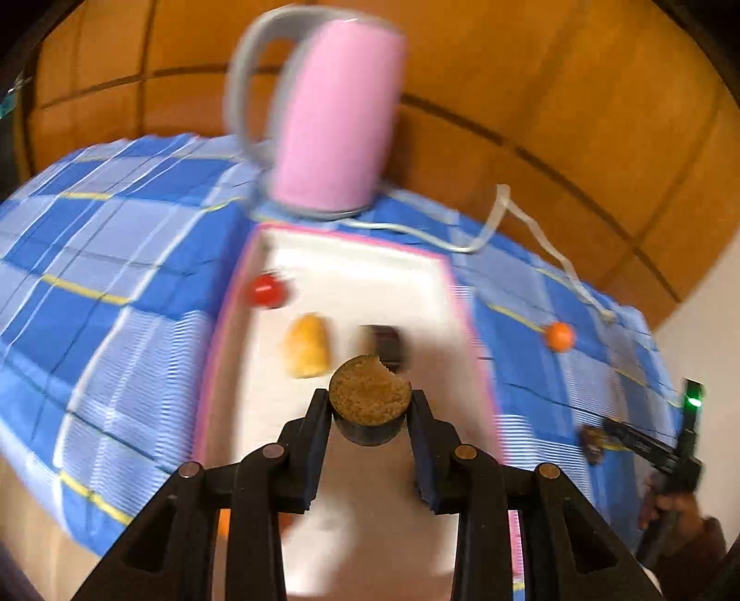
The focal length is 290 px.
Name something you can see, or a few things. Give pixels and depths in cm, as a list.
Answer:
- pink kettle [338, 116]: 22.1 cm
- red fruit [267, 290]: 20.4 cm

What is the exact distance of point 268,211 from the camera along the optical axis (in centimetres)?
29.6

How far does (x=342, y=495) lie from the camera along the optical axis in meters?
0.149

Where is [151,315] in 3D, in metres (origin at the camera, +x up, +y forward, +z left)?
(0.006, 0.183, 0.175)

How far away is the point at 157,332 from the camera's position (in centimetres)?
17.6

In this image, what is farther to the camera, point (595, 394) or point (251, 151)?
point (595, 394)

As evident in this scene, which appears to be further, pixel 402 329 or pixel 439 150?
pixel 439 150

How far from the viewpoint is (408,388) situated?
0.111m

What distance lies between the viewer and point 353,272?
0.273 meters

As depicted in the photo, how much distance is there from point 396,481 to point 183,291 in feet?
0.732

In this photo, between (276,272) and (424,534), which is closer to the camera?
(424,534)

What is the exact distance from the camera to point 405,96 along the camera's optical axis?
0.336 meters

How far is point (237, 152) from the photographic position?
0.374 meters

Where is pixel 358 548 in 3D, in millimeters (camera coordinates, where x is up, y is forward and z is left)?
(-134, 129, 6)

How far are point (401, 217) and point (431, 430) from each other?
1.092 ft

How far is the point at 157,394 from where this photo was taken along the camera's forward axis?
148 millimetres

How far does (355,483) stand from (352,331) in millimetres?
118

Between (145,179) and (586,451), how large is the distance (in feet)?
2.199
